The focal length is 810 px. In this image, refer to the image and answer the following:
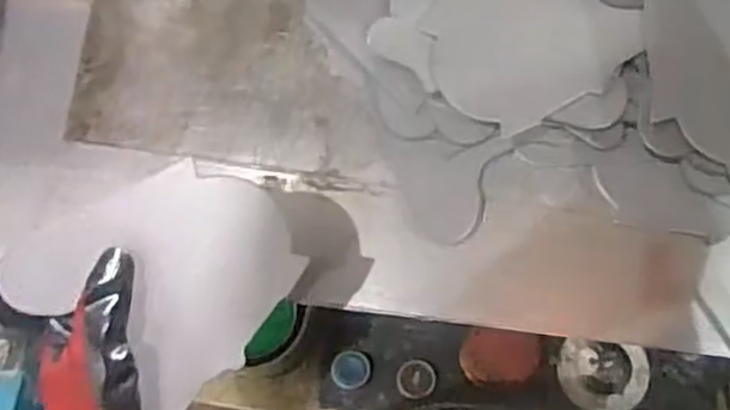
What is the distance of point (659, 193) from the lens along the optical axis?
21.48 inches

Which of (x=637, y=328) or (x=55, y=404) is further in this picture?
(x=637, y=328)

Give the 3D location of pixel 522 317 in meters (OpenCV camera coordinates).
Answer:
(0.108, 0.077, 0.548)

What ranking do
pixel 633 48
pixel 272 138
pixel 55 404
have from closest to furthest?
pixel 55 404, pixel 633 48, pixel 272 138

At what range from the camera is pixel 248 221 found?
465 mm

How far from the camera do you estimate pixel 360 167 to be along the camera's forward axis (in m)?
0.570

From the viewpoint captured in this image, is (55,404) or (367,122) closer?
(55,404)

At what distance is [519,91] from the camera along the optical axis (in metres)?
0.528

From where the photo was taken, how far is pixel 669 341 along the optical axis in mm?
549

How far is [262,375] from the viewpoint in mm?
627

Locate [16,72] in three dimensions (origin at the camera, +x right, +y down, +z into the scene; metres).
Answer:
(-0.257, -0.097, 0.610)

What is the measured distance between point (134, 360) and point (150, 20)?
283 mm

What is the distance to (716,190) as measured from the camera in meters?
0.540

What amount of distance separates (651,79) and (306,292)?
265mm

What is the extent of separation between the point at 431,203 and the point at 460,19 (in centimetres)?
12.4

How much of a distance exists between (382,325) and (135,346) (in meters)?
0.236

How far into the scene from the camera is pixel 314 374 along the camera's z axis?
62.6 cm

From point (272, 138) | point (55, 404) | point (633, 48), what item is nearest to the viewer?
point (55, 404)

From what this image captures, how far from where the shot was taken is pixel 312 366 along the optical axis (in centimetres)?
62.7

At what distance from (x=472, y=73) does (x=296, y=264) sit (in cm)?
17.5

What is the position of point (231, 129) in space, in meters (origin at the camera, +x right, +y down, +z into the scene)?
(-0.095, -0.053, 0.586)

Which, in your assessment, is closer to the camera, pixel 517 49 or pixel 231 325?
pixel 231 325

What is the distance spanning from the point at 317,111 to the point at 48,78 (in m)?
0.203
